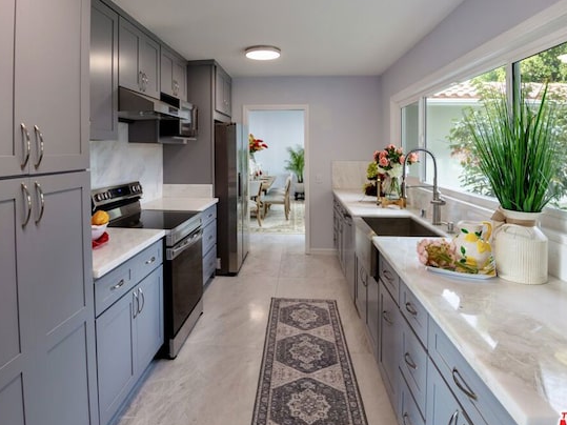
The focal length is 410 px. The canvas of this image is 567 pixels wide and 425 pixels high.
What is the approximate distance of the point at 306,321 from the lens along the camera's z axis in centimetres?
337

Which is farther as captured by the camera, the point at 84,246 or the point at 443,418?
the point at 84,246

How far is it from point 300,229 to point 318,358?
16.0 ft

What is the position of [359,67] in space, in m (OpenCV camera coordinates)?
(0.91, -1.75, 4.98)

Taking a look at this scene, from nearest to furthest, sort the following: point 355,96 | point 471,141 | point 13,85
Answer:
point 13,85, point 471,141, point 355,96

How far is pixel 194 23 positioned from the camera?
3263mm

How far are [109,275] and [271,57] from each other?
3030 millimetres

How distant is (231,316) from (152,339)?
1094mm

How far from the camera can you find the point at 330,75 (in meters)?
5.43

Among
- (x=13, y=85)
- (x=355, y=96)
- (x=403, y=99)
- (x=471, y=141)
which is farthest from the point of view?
(x=355, y=96)

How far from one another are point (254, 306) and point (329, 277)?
48.3 inches

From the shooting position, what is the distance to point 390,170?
157 inches

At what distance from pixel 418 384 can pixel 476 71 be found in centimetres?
213

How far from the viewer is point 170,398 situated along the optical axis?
89.4 inches

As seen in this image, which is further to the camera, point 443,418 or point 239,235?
point 239,235

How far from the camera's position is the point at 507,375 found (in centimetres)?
93

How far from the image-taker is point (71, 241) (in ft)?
5.07

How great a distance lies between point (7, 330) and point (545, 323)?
1.61 meters

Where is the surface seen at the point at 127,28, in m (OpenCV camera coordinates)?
(-1.15, -1.36, 2.99)

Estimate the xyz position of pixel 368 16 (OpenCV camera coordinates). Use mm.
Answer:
(647, -1494, 3136)

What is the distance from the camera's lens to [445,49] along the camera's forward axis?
3.16 metres

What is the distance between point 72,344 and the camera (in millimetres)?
1568

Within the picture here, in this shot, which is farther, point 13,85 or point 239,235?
point 239,235
